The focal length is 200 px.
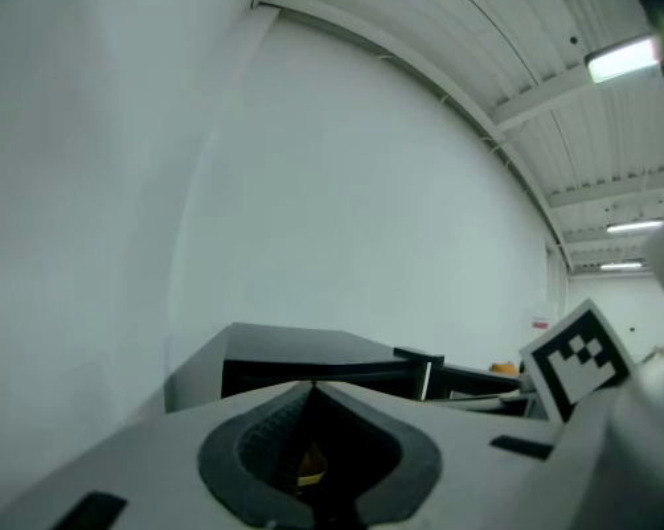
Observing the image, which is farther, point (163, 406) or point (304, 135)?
point (304, 135)

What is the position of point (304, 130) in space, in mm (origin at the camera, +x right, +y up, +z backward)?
(-90, 504, -668)

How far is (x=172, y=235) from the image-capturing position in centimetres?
42.7

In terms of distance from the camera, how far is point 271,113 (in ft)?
2.014

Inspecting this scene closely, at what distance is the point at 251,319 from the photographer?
53.0 centimetres

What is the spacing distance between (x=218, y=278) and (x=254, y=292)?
109 mm

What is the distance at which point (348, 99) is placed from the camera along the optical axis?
78.8cm

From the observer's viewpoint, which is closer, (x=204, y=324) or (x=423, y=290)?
(x=204, y=324)

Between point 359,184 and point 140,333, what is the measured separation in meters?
0.859

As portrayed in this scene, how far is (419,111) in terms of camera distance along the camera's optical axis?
1.037 m

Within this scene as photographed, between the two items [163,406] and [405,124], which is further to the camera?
[405,124]

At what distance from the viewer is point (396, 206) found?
2.725 feet

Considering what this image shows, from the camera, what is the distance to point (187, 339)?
1.411 feet

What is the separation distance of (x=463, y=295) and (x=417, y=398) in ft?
2.948

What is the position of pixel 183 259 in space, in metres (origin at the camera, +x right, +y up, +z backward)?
(-0.396, 0.020, -0.450)

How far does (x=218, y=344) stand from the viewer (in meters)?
0.471

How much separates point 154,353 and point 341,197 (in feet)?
2.500

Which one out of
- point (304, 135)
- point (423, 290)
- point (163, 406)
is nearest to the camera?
point (163, 406)

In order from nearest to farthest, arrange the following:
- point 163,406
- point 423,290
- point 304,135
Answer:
point 163,406, point 304,135, point 423,290

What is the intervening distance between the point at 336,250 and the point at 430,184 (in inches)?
26.88

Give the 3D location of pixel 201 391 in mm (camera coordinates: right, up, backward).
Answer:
(-358, -354, -422)

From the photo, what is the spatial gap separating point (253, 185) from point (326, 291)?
407mm

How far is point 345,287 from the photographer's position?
26.88 inches
